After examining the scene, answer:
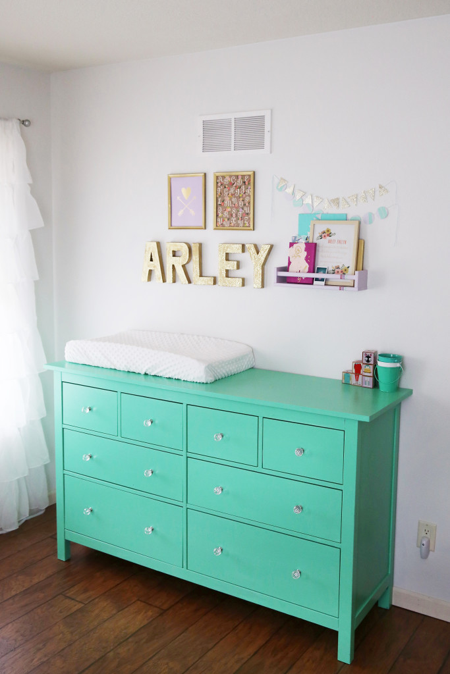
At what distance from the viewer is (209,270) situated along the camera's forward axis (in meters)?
2.95

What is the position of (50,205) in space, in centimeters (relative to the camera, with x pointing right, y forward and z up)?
(-93, 340, 70)

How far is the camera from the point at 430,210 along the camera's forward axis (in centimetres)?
238

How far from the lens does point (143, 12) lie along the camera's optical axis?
235cm

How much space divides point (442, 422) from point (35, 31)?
225cm

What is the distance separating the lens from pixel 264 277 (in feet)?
9.16

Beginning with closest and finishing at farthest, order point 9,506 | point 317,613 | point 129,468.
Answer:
point 317,613, point 129,468, point 9,506

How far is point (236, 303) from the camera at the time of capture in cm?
288

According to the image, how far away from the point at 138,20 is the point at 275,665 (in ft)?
7.89

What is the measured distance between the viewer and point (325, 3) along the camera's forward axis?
221 centimetres

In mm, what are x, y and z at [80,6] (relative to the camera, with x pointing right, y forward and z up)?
(-518, 2303, 1190)

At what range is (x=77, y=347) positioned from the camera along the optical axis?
288cm

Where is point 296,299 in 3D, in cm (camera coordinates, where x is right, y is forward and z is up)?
(30, 271, 16)

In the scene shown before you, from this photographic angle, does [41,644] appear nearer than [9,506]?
Yes

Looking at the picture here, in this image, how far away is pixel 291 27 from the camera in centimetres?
247

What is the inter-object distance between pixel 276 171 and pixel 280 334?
0.69 m

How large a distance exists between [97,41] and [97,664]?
2.44 m

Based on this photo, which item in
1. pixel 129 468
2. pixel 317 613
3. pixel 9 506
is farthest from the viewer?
pixel 9 506

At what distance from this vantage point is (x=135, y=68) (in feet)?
9.92

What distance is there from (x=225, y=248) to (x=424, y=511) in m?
1.37

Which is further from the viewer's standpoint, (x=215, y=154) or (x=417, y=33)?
(x=215, y=154)

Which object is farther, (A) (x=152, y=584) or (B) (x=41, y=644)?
(A) (x=152, y=584)

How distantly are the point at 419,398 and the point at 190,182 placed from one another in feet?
4.54
